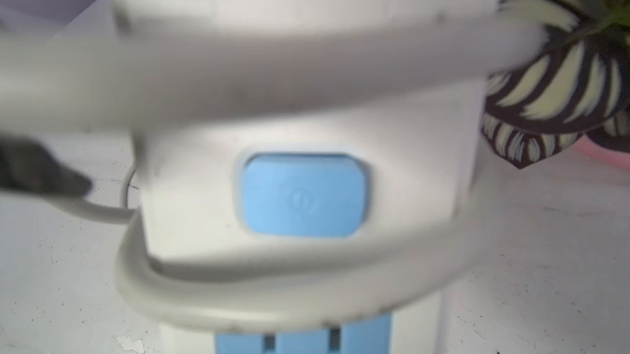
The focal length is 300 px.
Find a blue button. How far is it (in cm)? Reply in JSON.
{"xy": [303, 192], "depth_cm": 5.2}
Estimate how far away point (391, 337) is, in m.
0.060
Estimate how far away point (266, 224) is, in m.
0.053
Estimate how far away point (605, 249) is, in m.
0.268
